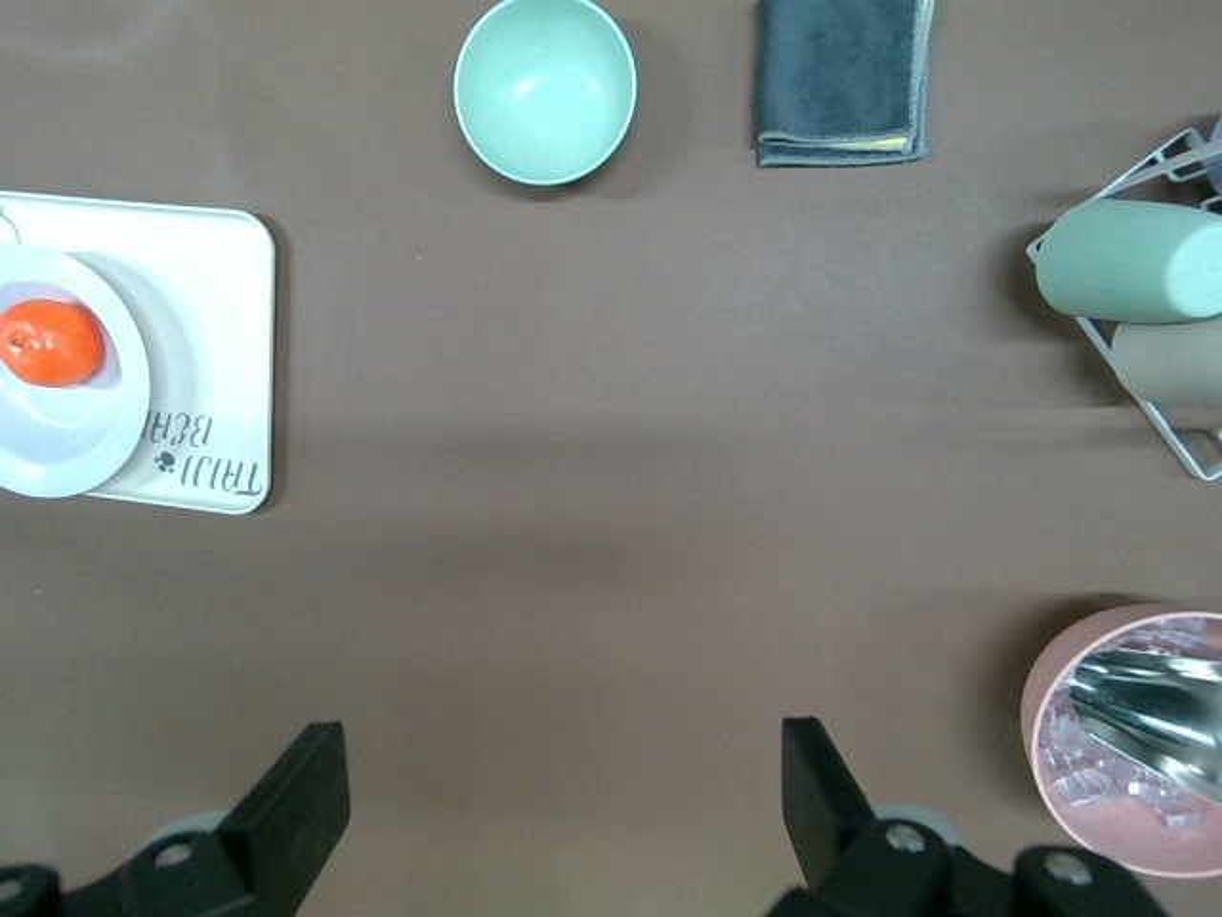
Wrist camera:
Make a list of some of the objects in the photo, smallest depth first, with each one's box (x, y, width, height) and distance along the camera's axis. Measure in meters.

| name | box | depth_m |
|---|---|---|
| mint green cup | [1037, 199, 185, 126] | 0.425 |
| metal ice scoop | [1069, 650, 153, 154] | 0.538 |
| clear ice cube | [1153, 793, 52, 36] | 0.548 |
| folded blue towel | [756, 0, 180, 166] | 0.549 |
| clear ice cube | [1054, 768, 67, 38] | 0.565 |
| mint green bowl | [454, 0, 184, 185] | 0.580 |
| orange tomato | [0, 298, 105, 90] | 0.607 |
| white rectangular tray | [0, 191, 275, 323] | 0.644 |
| white plate | [0, 245, 151, 254] | 0.684 |

